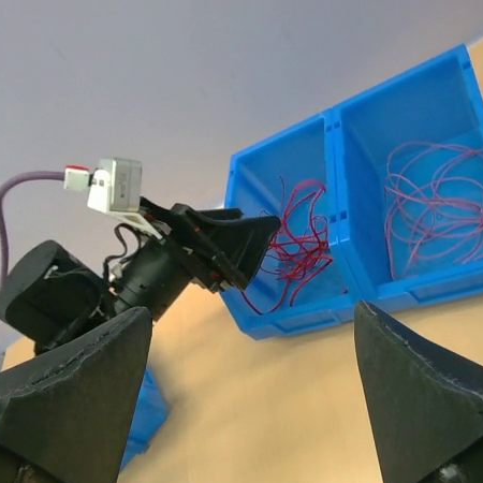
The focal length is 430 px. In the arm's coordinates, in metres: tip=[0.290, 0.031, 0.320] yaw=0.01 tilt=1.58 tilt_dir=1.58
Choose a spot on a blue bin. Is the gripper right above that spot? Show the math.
Blue bin: pixel (150, 413)
Going straight down, the gripper lands at: (473, 481)
Gap right in the image ≈ -0.342 m
Gap up in the image ≈ 0.113 m
Image right, in the arm's axes = (cos(yaw), sin(yaw)) = (cos(0.01), sin(0.01)) = (1.000, 0.010)
Image up, in the arm's axes = (-sin(yaw), cos(yaw)) = (-0.010, 1.000)
Move = gap right · image right + gap up · image up = -0.342 · (1.000, 0.010) + 0.113 · (-0.010, 1.000) = (-0.343, 0.110) m
Target = tip + move = (0.290, 0.031) + (-0.343, 0.110) = (-0.053, 0.141) m
Length of the move = √((-0.343)² + 0.110²) = 0.360 m
Lined up (within 0.02 m)? 0.360 ≥ 0.02, so no
